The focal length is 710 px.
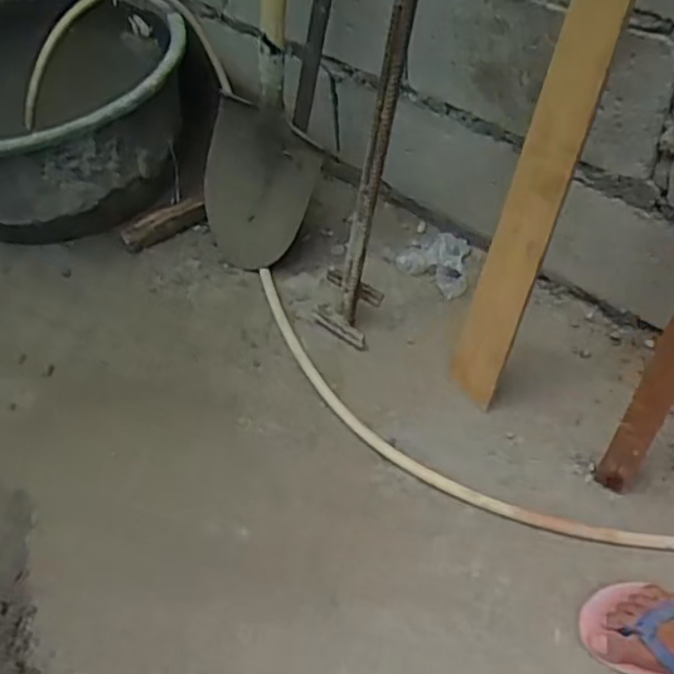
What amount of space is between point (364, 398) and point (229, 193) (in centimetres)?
51.5

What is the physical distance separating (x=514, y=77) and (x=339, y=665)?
84.7 centimetres

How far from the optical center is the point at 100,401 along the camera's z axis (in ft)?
3.882

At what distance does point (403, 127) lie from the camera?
1272 millimetres

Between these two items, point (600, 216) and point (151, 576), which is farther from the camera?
point (600, 216)

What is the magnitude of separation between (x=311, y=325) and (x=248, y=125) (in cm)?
39.0

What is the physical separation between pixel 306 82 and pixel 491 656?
961 mm

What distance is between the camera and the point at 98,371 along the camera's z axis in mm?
1231

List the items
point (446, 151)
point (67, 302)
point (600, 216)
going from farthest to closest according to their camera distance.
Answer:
point (67, 302) > point (446, 151) > point (600, 216)

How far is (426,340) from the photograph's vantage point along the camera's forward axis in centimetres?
117.2

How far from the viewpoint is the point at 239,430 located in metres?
1.085

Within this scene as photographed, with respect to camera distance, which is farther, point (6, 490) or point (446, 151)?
point (446, 151)

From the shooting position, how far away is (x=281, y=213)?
1.329m

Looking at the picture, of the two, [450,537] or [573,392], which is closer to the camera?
[450,537]

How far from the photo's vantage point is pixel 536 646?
83.9cm

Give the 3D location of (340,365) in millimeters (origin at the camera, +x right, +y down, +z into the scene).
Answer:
(7, 47, 1155)

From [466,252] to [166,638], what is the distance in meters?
0.798

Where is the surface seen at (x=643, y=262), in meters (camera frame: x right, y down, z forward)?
(0.459, -0.111, 1.048)

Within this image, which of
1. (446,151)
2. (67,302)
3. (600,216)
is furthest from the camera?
(67,302)

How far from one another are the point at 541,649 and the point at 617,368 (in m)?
0.456

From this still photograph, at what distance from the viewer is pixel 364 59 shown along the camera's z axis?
1.338 metres

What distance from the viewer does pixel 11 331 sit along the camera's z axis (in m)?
1.309

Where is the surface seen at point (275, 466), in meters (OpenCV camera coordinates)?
(-0.089, 0.188, 1.040)
